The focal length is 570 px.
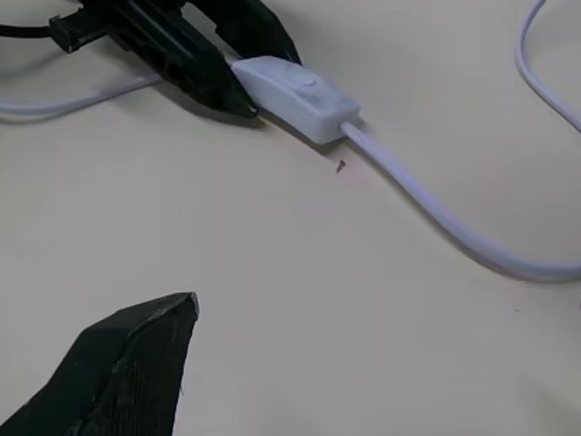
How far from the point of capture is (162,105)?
0.865 feet

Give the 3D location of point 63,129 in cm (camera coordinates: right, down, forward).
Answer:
(-10.0, -3.9, 26.2)

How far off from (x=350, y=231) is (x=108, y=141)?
117mm

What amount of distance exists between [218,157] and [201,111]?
3.0cm

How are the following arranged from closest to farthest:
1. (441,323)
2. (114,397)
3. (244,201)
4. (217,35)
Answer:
(114,397)
(441,323)
(244,201)
(217,35)

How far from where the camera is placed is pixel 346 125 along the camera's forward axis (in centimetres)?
23.2

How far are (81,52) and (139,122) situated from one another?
64 millimetres

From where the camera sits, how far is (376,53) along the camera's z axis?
0.270 metres

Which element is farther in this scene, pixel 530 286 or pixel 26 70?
pixel 26 70

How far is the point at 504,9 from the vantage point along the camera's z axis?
11.00 inches

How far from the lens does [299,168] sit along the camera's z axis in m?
0.232

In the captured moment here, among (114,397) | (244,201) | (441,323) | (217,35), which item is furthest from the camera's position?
(217,35)

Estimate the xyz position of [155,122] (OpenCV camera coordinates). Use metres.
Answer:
(-0.059, -0.042, 0.258)

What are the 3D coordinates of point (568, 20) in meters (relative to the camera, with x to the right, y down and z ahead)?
(0.135, -0.095, 0.269)

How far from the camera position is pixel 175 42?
0.786 feet

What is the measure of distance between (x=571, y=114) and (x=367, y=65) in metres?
0.092

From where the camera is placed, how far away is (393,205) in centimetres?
21.5

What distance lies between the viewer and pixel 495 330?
0.582 feet

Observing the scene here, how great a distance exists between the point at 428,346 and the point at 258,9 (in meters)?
0.170

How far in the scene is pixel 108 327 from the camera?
7.9 centimetres

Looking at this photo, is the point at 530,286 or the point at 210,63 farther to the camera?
the point at 210,63

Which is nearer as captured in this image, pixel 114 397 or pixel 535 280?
pixel 114 397
